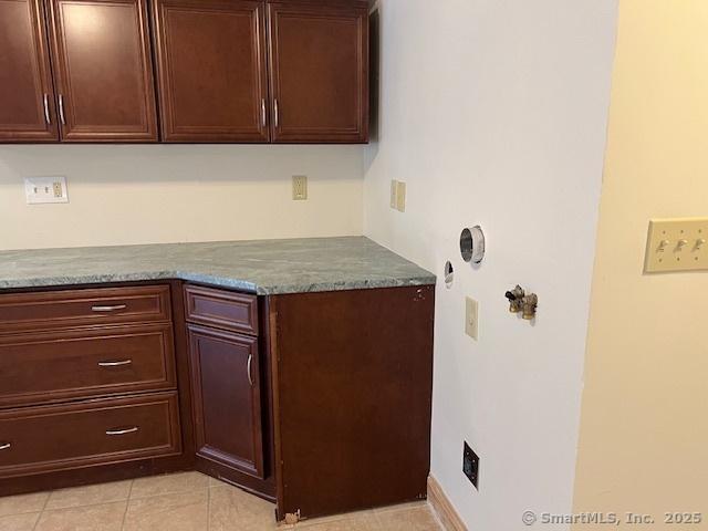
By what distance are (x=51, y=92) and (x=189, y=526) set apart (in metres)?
1.70

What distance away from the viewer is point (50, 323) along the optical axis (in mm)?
1956

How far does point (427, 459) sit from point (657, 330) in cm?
114

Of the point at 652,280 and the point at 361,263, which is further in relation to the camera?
the point at 361,263

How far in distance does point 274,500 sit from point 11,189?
1.75 meters

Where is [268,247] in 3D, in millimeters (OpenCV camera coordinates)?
(-393, -84, 2467)

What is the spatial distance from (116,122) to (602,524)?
6.91 feet

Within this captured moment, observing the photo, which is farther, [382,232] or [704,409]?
[382,232]

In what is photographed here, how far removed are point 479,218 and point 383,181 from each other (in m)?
0.93

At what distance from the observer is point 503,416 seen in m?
1.47

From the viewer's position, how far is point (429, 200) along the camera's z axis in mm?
1900

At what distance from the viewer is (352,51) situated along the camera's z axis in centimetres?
227

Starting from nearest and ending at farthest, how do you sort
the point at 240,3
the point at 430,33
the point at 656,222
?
the point at 656,222, the point at 430,33, the point at 240,3

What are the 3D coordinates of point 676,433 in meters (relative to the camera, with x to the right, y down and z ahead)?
(0.72, 0.37, 1.20)

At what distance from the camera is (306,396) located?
1.86m

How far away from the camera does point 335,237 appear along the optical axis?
2721mm

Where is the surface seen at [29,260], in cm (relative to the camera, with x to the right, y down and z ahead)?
(-132, -2, 220)

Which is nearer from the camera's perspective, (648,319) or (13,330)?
(648,319)

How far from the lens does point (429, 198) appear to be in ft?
6.23

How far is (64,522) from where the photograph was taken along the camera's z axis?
1.94m

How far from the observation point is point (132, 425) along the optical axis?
2.11m

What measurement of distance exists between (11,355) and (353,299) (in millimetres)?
1267

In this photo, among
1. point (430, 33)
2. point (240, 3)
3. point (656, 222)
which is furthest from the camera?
point (240, 3)
